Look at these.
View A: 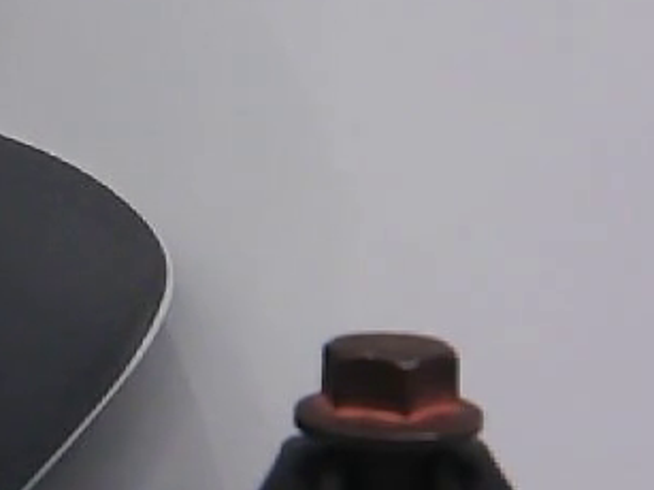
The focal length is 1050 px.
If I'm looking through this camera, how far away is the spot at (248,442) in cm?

Approximately 86.8 cm.

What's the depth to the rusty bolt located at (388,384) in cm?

Approximately 10.3 cm.

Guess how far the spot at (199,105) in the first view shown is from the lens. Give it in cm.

Approximately 87.6 cm.

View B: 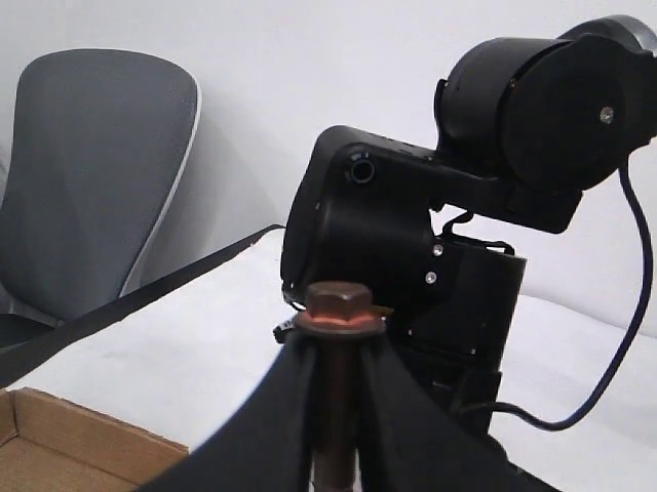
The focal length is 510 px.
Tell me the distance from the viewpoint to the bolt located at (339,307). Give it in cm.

Approximately 10.5 cm.

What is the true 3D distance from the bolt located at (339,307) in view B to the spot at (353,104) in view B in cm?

Approximately 69.1 cm.

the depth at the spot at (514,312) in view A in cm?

Approximately 75.0 cm.

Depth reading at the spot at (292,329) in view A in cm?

Approximately 84.3 cm.

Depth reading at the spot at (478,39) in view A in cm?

Approximately 74.9 cm.

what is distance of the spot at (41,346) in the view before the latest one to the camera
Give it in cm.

Approximately 81.7 cm.

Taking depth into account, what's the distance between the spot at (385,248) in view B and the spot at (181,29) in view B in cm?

Approximately 77.1 cm.

